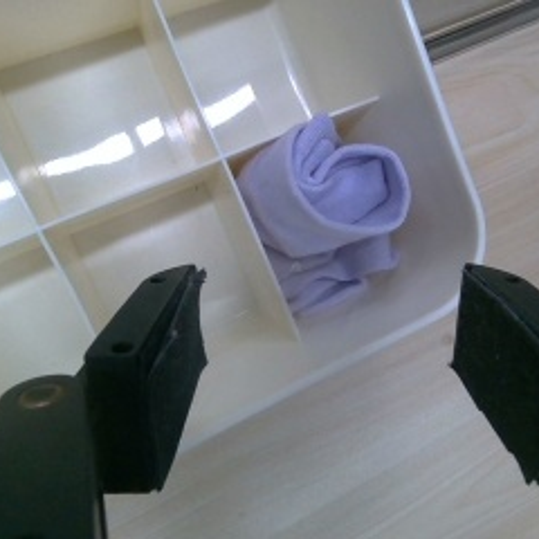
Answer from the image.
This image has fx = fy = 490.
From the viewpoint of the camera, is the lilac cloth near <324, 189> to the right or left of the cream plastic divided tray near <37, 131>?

Right

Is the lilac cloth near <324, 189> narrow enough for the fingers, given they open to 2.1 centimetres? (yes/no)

No

